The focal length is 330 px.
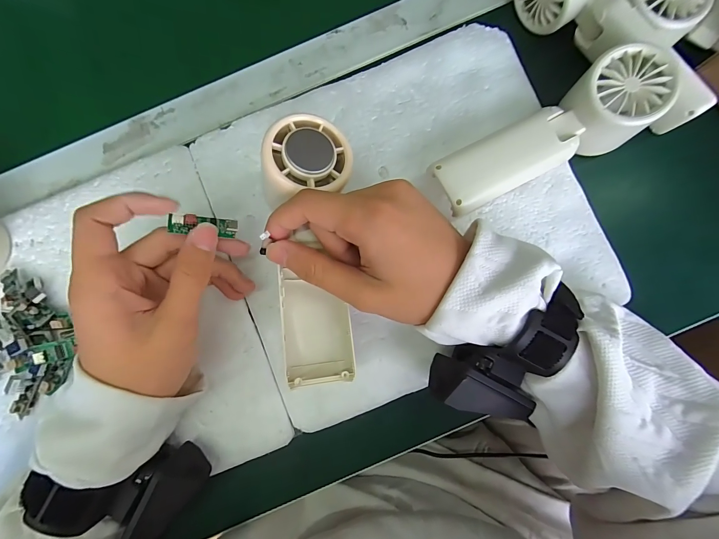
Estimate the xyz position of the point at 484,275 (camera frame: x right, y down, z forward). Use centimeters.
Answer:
(6.9, 0.3, 18.1)

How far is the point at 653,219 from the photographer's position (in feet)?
0.906

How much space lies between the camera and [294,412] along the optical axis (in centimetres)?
24.8

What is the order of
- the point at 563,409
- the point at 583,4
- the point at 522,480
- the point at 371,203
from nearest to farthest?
the point at 371,203, the point at 563,409, the point at 583,4, the point at 522,480

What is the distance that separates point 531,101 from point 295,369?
0.268 metres

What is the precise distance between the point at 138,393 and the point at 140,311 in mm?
45

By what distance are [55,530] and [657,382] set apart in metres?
0.356

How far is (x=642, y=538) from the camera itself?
20.9cm

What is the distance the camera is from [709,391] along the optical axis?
194mm

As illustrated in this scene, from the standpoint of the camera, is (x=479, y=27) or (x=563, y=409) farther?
(x=479, y=27)

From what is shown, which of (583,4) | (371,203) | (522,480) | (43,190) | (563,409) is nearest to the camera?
(371,203)

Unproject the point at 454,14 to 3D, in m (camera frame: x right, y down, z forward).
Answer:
(0.081, -0.217, 0.279)

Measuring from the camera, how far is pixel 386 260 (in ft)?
0.565

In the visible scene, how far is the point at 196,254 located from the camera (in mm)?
194

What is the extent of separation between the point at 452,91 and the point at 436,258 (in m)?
0.167

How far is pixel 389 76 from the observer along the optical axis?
0.881 ft

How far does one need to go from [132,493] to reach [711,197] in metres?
0.456

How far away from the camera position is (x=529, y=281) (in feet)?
0.583

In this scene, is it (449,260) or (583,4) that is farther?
(583,4)

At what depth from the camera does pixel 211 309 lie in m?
0.250

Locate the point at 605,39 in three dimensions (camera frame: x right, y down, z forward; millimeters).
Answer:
(179, -168, 239)

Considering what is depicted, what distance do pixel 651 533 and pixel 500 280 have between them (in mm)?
193

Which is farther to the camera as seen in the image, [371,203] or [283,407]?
[283,407]
